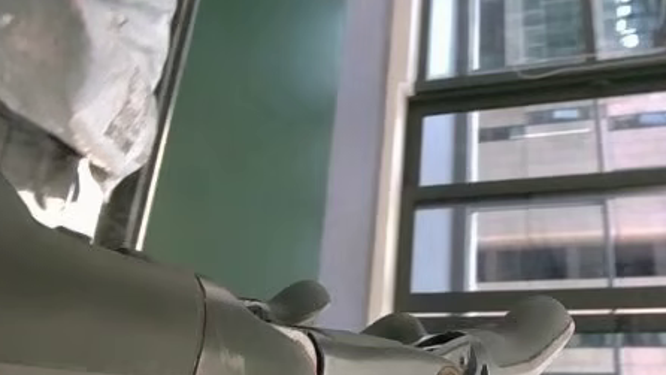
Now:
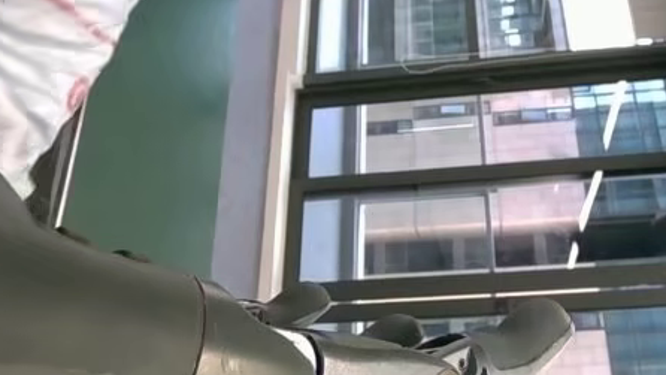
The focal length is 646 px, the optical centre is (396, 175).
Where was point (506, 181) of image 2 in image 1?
[625, 189]
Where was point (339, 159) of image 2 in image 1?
[451, 167]
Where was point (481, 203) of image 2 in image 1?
[598, 212]
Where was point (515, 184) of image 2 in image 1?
[634, 192]
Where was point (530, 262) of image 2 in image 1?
[650, 273]
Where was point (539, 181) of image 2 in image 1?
[660, 189]
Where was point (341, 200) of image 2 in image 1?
[452, 210]
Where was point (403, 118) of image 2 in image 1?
[515, 124]
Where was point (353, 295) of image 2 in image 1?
[464, 307]
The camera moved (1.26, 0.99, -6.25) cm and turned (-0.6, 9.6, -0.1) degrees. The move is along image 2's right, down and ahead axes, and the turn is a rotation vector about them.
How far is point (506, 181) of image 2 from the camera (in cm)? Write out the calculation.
Match in image 1: (625, 189)
Lens distortion: small
With the camera's turn undone = (625, 189) rotated by (0.6, -9.6, 0.1) degrees = (509, 182)
Parallax in x = 509 - 506 = 3 px, too small to triangulate
Estimated depth ~ 346.1 cm
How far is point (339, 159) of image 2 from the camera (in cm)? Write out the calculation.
Match in image 1: (451, 167)
Lens distortion: small
With the camera's turn undone = (451, 167) rotated by (0.6, -9.6, 0.1) degrees = (343, 160)
Parallax in x = 343 - 339 = 4 px, too small to triangulate
Estimated depth ~ 365.6 cm
